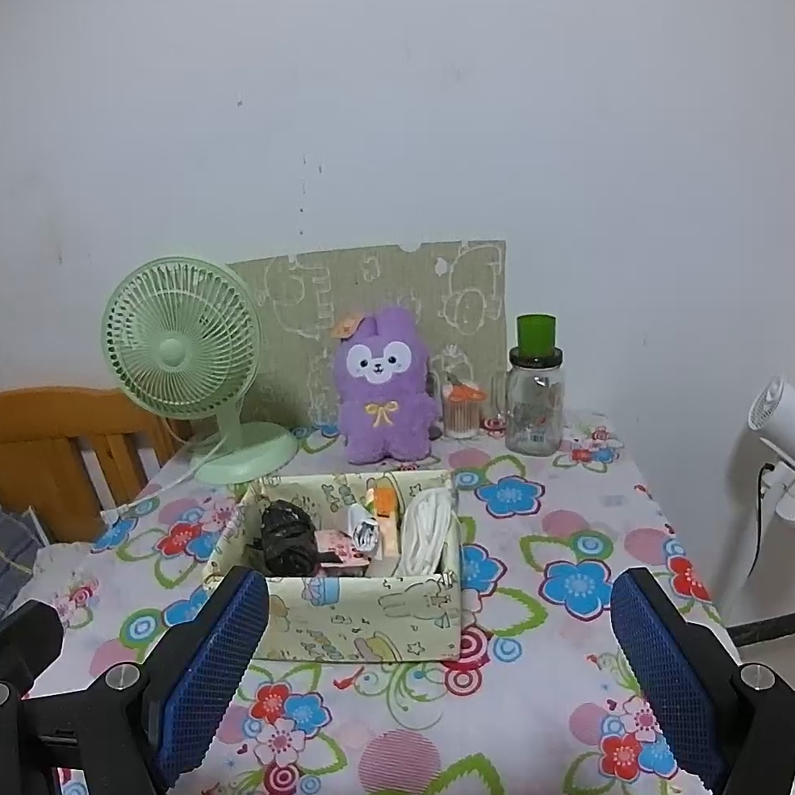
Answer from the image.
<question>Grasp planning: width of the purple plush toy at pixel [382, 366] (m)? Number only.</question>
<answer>0.126</answer>
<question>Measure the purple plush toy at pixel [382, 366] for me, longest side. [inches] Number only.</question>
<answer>8.5</answer>
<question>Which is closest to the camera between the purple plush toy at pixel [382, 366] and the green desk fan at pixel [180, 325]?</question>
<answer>green desk fan</answer>
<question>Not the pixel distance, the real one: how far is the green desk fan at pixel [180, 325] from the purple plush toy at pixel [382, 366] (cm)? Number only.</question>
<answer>27.9</answer>
